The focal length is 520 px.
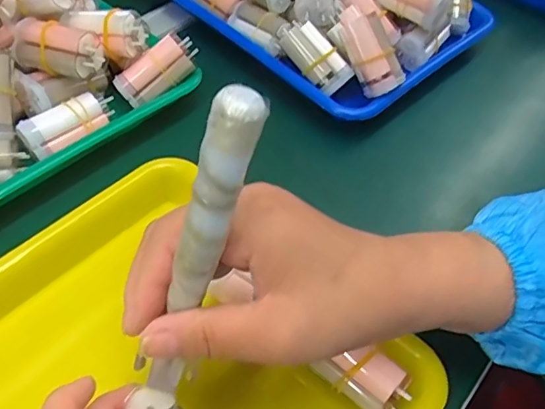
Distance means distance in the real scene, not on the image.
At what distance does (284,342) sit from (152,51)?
0.956 feet

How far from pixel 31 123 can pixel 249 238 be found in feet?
0.828

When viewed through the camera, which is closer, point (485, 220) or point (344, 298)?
point (344, 298)

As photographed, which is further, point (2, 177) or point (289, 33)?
point (289, 33)

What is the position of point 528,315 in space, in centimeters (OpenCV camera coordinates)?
(12.7, 5.5, 26.0)

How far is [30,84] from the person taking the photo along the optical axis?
39.5cm

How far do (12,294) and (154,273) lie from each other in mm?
193

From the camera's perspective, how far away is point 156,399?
0.247 m

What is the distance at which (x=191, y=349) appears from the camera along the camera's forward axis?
0.705ft

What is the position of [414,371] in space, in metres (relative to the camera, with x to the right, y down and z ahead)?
(0.083, 0.098, 0.308)

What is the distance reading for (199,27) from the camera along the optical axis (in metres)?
0.517

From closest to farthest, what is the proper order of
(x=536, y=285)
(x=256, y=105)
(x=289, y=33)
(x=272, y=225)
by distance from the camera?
1. (x=256, y=105)
2. (x=272, y=225)
3. (x=536, y=285)
4. (x=289, y=33)

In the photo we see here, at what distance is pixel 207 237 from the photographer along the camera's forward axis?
192 millimetres

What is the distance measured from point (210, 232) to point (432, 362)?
0.185 metres

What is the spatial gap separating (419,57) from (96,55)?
298 millimetres

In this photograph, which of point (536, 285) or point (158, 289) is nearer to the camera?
point (158, 289)

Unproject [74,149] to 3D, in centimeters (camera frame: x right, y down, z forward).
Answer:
(-15.2, -4.2, 40.1)

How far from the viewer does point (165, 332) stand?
0.215 meters

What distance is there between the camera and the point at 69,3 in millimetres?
400

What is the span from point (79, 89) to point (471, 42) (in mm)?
379

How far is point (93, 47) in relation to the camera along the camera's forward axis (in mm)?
389

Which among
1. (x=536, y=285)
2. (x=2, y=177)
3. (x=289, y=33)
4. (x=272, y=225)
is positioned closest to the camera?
(x=272, y=225)

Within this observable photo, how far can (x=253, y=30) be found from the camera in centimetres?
48.5
